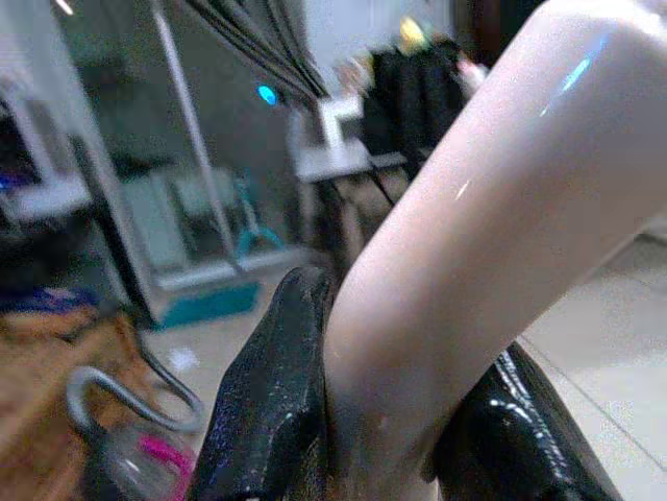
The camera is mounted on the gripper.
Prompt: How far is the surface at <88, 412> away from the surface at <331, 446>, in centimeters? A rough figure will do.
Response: ~101 centimeters.

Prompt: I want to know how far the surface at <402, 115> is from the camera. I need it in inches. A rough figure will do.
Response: ~38 inches.

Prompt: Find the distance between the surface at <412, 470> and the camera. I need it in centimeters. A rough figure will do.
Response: ~7 centimeters.

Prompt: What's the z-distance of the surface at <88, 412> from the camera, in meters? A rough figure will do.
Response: ~0.88 meters.

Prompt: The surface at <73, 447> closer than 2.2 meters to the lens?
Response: Yep.

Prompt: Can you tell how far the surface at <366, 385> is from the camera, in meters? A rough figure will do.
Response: ~0.06 meters.

